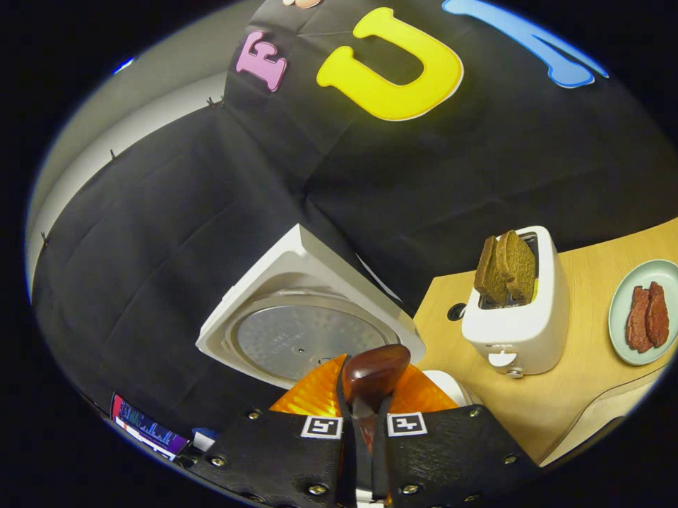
- the white toaster at (x=521, y=318) depth: 18 cm.
- sensor-to-pixel (x=355, y=185) distance: 58 cm.
- the spoon at (x=374, y=367) distance from lens: 8 cm.
- measured depth of the raised lid at (x=303, y=332): 20 cm.
- line length the white toaster at (x=521, y=318) to the raised lid at (x=303, y=332): 23 cm.
- which farther pixel (x=545, y=314) vs pixel (x=448, y=273): Pixel (x=448, y=273).
